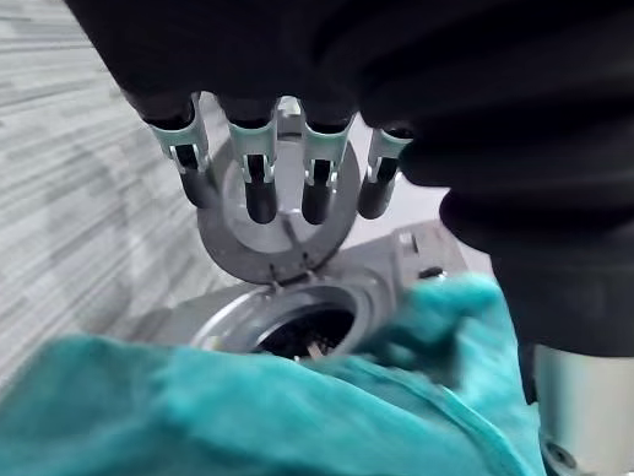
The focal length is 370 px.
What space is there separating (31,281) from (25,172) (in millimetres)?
234

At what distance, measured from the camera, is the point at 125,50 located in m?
0.074

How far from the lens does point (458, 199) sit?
58mm

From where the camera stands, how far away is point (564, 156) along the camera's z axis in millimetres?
42

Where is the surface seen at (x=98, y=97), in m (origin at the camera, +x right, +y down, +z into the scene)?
(-0.584, -0.372, 1.068)

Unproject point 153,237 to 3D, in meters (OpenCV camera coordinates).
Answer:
(-0.450, 0.002, 1.057)

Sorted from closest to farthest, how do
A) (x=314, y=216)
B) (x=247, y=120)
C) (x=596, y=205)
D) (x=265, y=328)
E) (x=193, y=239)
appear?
(x=596, y=205)
(x=247, y=120)
(x=314, y=216)
(x=265, y=328)
(x=193, y=239)

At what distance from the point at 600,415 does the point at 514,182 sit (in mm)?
46

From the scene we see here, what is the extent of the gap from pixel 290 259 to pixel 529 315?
0.842m

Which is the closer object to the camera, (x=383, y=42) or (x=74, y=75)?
(x=383, y=42)

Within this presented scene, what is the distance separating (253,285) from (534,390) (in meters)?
0.904

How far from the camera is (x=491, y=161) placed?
0.049 metres

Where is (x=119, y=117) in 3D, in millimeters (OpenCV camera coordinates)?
(-553, -335, 1111)

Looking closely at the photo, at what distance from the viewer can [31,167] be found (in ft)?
2.689

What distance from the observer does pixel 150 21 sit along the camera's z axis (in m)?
0.066

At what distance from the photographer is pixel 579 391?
6.0cm

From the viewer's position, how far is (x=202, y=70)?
76 mm

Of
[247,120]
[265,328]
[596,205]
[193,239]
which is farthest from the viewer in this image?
[193,239]

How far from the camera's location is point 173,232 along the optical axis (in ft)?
3.742

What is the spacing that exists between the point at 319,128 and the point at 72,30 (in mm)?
1244

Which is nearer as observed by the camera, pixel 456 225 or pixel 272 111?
pixel 456 225

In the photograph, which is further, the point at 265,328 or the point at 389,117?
the point at 265,328

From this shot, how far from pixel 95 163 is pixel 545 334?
110.1 cm
